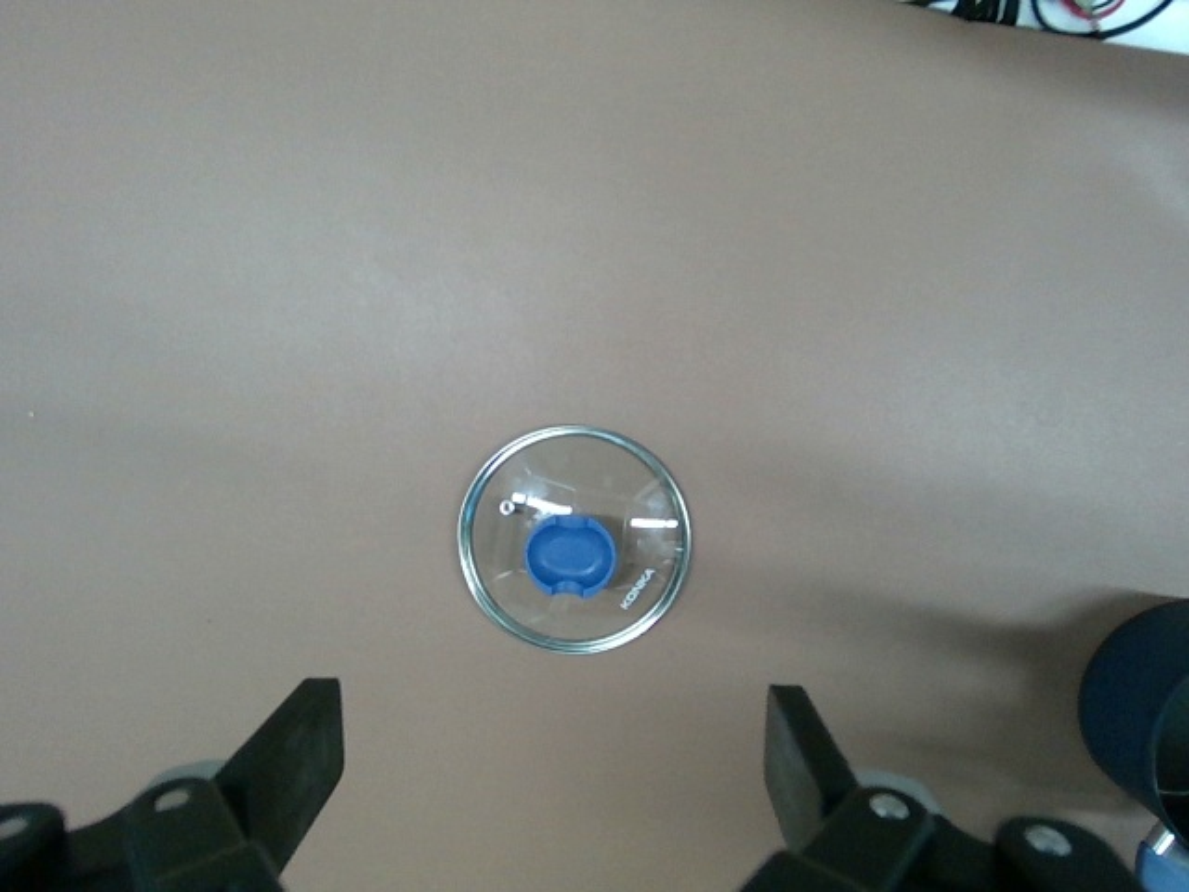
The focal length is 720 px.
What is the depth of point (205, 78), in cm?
52.4
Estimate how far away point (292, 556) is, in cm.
55.5
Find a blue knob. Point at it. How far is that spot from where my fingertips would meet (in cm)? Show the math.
Where the fingertips would meet: at (555, 726), depth ≈ 16.4 cm
Blue knob: at (571, 547), depth ≈ 49.8 cm
Ahead = object depth − fingertip depth = 49.8 − 16.4 = 33.4 cm
Right of the fingertips ≈ -1.0 cm
Down from the fingertips ≈ 0.2 cm
Total distance = √(ahead² + right² + down²) = √(33.4² + (-1.0)² + 0.2²) = 33.4 cm
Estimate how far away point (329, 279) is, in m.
0.534
